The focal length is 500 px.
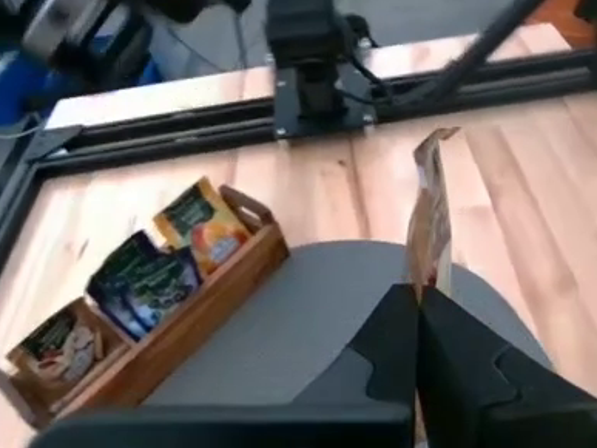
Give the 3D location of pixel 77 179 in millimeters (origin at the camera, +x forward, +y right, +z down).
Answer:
(666, -271, -55)

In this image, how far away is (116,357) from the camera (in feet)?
1.437

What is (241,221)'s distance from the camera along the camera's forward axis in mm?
518

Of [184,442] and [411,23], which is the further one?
[411,23]

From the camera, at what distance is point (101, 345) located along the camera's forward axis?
0.445m

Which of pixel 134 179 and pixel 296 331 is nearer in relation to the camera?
pixel 296 331

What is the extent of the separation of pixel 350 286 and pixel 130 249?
196mm

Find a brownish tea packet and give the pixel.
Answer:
(429, 220)

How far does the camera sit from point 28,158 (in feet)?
2.217

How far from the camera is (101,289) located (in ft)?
1.432

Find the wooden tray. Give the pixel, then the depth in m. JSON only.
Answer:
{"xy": [199, 314], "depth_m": 0.446}

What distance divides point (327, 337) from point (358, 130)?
29.2cm

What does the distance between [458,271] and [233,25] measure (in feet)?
8.512

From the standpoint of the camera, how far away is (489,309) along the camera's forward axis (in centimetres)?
41.9

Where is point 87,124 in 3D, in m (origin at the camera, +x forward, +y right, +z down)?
(0.731, -0.286, -0.137)

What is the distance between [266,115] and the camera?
0.668m

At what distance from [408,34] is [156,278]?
2.348m

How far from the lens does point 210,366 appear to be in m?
0.445

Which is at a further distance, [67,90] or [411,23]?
[411,23]
